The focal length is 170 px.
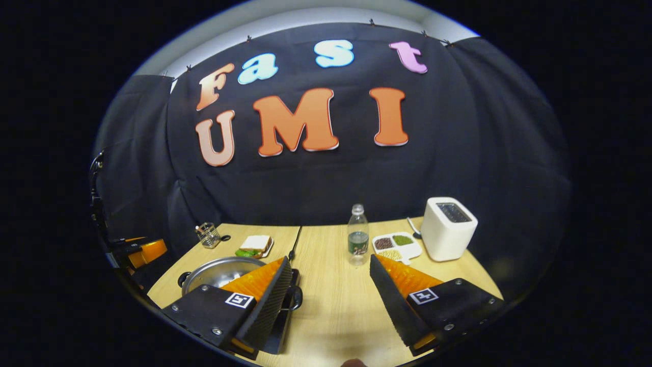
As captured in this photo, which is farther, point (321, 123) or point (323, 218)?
point (323, 218)

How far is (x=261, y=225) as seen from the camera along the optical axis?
81.5 centimetres

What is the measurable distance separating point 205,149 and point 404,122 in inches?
39.97

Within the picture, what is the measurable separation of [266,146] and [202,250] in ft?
1.944

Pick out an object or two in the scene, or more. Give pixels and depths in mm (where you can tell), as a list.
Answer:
- plate (270, 246): 550 mm
- water bottle (358, 242)
- wooden table (331, 306): 300 mm
- pot (216, 270): 313 mm
- white toaster (448, 229): 330 mm
- black cable (294, 244)

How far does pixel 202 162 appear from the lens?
2.371ft

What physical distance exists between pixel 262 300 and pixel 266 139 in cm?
69.4

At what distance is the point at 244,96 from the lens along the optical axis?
0.587m

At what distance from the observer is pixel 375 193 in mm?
718

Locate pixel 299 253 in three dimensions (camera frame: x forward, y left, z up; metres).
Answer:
(0.531, 0.096, -0.263)

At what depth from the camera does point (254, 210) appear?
78.3 cm

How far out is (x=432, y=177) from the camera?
0.673 m

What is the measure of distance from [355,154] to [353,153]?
0.038ft

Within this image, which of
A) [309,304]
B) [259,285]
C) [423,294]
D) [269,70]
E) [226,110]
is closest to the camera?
[423,294]

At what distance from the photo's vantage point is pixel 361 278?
1.281 ft

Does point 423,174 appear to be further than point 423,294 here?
Yes

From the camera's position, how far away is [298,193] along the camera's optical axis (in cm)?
72.9

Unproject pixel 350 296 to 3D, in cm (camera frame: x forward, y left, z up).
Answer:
(32.5, -6.1, -31.6)
